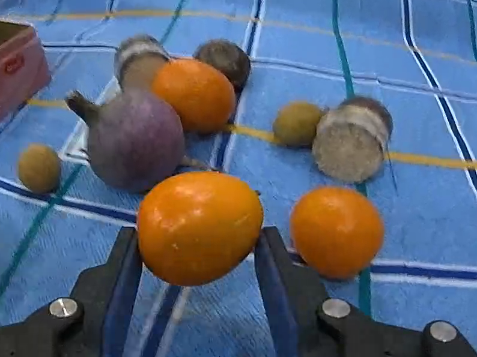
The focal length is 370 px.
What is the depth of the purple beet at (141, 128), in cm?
17.3
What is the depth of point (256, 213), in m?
0.109
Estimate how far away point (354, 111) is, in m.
0.172
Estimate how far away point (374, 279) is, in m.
0.136
